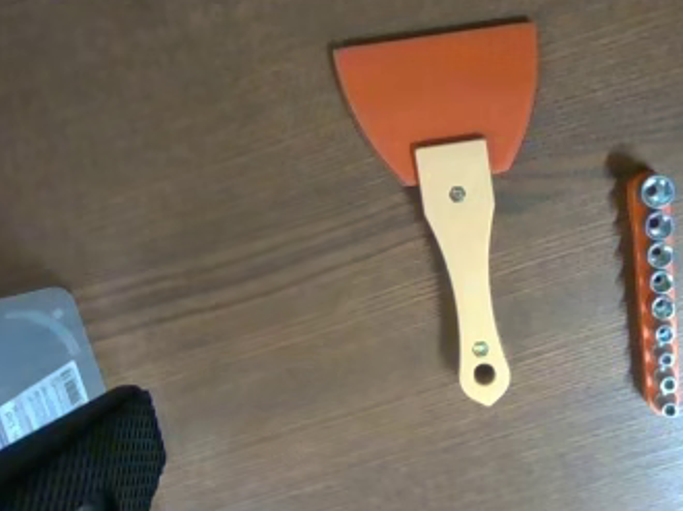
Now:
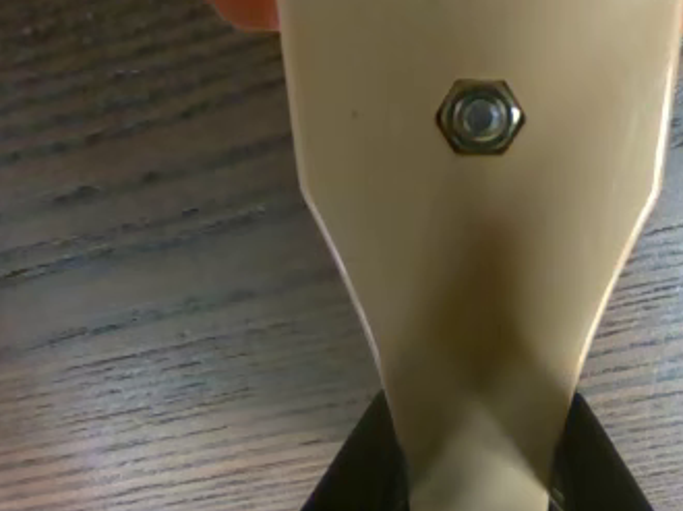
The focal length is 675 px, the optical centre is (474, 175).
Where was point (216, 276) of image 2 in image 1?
[359, 252]
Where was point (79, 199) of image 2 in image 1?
[327, 232]
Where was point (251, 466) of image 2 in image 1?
[363, 319]
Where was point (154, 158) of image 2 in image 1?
[347, 219]
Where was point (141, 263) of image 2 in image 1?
[340, 249]
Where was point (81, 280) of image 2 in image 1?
[323, 255]
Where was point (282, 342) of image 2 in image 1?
[375, 272]
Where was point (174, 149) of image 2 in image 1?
[352, 217]
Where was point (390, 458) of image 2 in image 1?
on the gripper
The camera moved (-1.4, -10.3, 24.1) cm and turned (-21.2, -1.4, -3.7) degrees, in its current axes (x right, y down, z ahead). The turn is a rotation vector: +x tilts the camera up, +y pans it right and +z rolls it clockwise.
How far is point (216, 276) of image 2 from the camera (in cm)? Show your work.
Same point in image 1: (359, 252)
Lens distortion: small
With the camera's turn undone = (359, 252) rotated by (21.2, 1.4, 3.7) degrees = (376, -9)
Shift in y = -9 - 276 = -285 px
Pixels from centre = -9 - 175 = -184 px
Depth = (focal length × move down - pixels from centre × move ahead) / shift = (675 × (-10.3) - (-184) × 24.1) / (-285) = (-6952.5 - (-4434.4)) / (-285) = -2518.1 / (-285) = 8.8 cm
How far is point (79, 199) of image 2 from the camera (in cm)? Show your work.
Same point in image 1: (327, 232)
Lens distortion: small
With the camera's turn undone = (327, 232) rotated by (21.2, 1.4, 3.7) degrees = (344, -32)
Shift in x = 344 - 79 = 265 px
Pixels from centre = 344 - 474 = -130 px
Depth = (focal length × move right - pixels from centre × move ahead) / shift = (675 × (-1.4) - (-130) × 24.1) / 265 = (-945 - (-3133)) / 265 = 2188 / 265 = 8.3 cm
